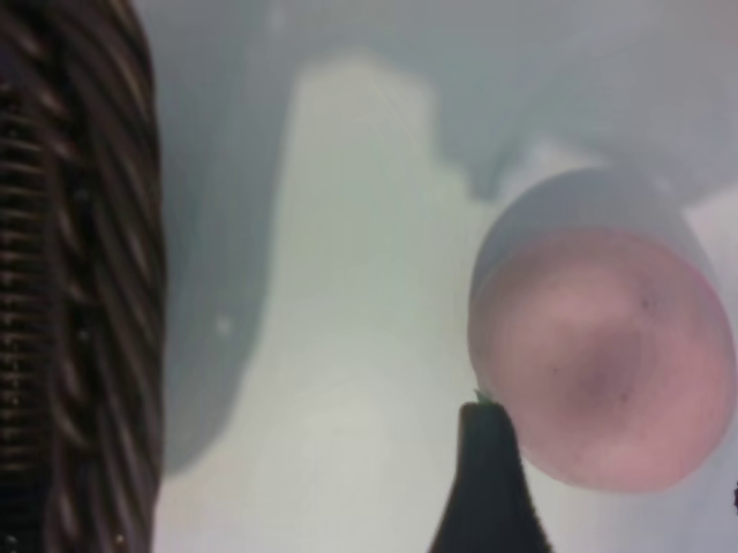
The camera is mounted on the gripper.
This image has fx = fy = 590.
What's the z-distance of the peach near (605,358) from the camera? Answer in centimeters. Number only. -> 14
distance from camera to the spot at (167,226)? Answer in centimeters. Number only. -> 19
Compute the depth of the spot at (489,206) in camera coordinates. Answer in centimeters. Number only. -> 18
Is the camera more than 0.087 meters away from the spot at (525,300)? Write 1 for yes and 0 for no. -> 1
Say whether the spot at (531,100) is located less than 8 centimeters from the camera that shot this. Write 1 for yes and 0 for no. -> 0
